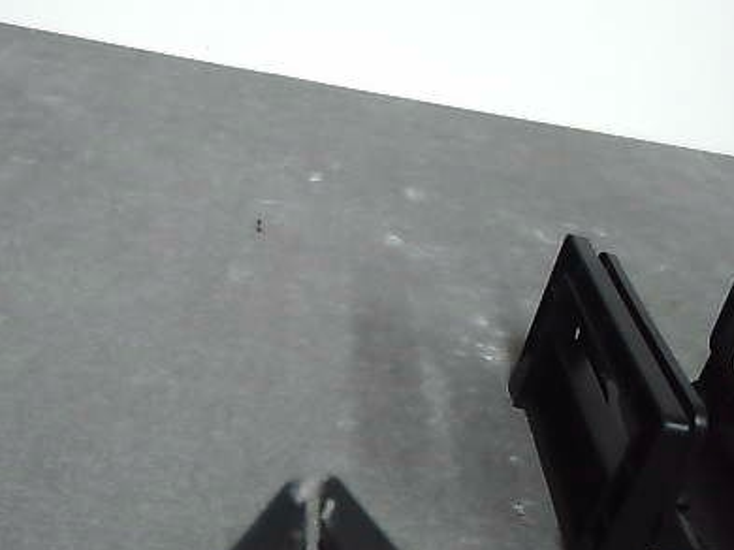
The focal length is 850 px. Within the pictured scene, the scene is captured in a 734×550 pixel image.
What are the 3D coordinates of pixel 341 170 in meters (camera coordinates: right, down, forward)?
(-0.017, -0.069, 0.563)

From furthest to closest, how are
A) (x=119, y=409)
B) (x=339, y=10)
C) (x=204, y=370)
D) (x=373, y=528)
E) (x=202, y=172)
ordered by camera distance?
(x=339, y=10), (x=202, y=172), (x=204, y=370), (x=119, y=409), (x=373, y=528)

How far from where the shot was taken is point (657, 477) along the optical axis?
0.252 meters

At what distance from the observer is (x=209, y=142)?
0.560 m

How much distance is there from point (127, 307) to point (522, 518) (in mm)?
189

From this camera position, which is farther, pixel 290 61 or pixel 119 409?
pixel 290 61

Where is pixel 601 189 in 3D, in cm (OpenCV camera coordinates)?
(16.7, -6.1, 62.6)

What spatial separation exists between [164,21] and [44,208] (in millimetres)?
303

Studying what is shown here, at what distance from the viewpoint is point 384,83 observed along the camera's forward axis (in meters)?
0.719

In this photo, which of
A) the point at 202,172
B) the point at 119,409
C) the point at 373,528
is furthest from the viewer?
the point at 202,172

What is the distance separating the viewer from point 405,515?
0.981ft

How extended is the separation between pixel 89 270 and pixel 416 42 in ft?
1.306

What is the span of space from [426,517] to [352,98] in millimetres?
461

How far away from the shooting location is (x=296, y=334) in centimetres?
38.4

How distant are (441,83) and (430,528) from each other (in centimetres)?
49.2

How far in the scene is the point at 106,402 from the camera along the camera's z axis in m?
0.317

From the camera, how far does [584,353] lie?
32.2 cm

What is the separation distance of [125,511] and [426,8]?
0.521 meters

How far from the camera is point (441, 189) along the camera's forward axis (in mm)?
567

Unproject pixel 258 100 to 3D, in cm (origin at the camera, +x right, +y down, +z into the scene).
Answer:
(-8.3, -13.3, 65.1)

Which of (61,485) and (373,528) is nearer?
(373,528)

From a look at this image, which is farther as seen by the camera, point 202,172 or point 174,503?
point 202,172

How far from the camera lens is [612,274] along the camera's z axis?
32.0 centimetres
